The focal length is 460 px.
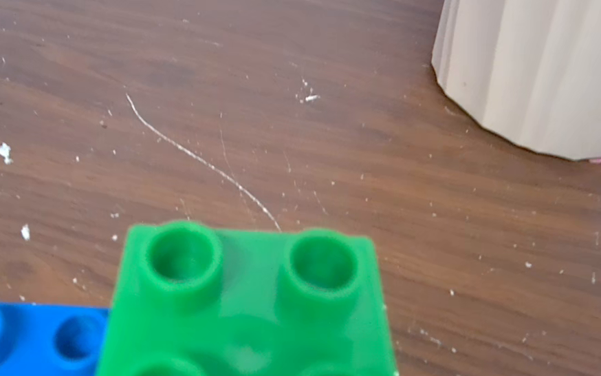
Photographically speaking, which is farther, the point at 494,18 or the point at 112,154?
the point at 494,18

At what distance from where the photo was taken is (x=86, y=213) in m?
0.237

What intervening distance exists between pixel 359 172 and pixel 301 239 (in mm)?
237

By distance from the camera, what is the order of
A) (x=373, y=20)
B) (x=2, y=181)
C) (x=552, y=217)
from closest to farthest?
(x=2, y=181)
(x=552, y=217)
(x=373, y=20)

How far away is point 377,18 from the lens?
425mm

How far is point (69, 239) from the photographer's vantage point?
0.224m

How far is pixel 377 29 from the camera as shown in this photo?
41.4cm

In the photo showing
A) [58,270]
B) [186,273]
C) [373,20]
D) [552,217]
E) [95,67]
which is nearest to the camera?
[186,273]

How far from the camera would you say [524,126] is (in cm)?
32.8

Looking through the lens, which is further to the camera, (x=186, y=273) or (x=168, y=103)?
(x=168, y=103)

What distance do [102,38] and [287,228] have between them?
0.692 ft

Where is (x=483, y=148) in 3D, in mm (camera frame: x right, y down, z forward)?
(114, -21, 331)

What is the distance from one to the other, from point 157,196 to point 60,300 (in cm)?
7.7

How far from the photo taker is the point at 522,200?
304mm

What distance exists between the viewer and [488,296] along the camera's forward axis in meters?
0.251

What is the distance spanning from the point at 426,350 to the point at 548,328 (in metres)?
0.065

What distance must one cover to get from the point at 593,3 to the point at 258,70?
0.624 ft

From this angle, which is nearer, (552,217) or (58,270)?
(58,270)

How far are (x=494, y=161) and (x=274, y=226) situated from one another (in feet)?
0.504

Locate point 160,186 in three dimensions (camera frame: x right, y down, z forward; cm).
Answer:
(-8.1, -0.1, 26.0)

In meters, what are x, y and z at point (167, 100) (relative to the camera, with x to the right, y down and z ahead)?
(-0.091, -0.055, 0.312)

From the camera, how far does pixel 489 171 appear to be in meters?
0.317

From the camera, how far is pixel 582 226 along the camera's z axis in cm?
29.7
